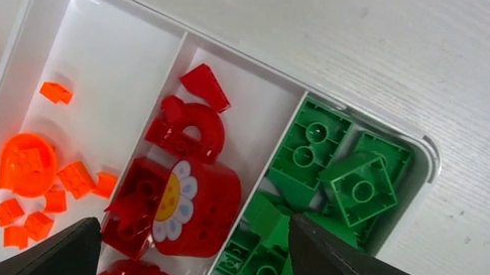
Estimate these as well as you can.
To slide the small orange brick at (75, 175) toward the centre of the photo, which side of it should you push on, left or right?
Left.
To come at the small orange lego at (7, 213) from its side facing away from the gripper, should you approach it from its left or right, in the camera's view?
Left.
